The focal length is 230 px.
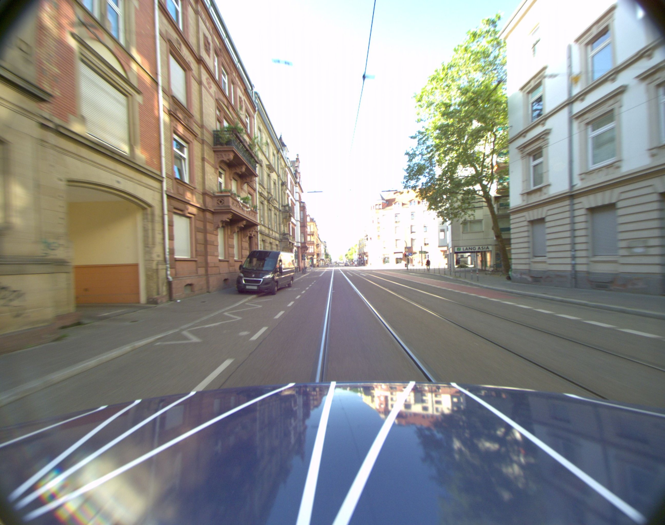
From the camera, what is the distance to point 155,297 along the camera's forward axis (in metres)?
9.10

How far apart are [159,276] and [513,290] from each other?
1602cm

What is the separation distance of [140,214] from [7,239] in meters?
4.99

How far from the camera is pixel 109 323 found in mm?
7049

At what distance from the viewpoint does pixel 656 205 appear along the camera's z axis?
7938 mm

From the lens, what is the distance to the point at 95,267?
9186 millimetres

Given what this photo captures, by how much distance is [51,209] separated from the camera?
19.1 ft

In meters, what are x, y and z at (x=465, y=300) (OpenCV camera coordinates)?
(5.38, 1.44, 9.58)

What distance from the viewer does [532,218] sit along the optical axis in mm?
12746

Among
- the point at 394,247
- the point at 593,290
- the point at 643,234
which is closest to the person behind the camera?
the point at 643,234

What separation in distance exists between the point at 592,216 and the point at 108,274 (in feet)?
66.2

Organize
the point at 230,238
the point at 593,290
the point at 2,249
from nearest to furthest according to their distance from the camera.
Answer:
the point at 2,249 → the point at 593,290 → the point at 230,238

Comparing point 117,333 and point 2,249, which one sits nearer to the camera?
point 2,249

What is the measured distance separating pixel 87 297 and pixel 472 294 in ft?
54.5

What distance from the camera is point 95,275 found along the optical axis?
9191mm

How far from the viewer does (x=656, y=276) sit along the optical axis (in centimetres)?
797

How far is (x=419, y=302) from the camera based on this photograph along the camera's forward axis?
365 inches

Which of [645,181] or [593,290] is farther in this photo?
[593,290]

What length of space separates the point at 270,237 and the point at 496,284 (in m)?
20.5

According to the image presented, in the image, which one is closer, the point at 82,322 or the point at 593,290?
the point at 82,322

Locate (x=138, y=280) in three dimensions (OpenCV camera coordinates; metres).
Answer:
(-7.55, 0.61, 9.03)

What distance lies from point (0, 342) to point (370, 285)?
14.2 m

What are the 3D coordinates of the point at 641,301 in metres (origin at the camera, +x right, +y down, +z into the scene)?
(10.17, 1.21, 7.71)
